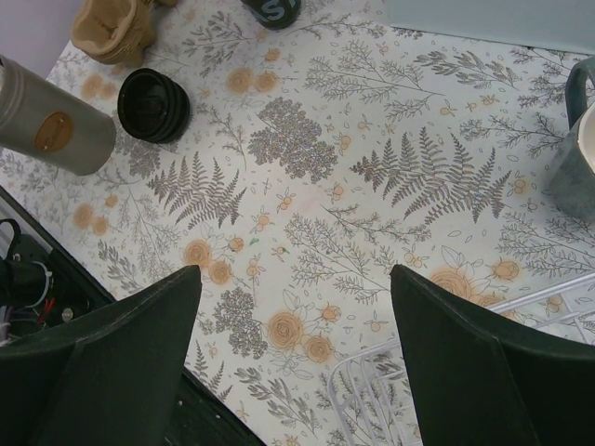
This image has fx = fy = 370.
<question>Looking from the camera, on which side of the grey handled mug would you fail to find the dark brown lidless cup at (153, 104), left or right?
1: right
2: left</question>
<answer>1</answer>
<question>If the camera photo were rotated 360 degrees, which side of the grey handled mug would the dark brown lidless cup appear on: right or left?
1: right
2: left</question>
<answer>2</answer>
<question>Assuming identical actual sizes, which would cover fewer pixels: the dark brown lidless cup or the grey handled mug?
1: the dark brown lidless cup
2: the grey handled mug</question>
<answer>1</answer>
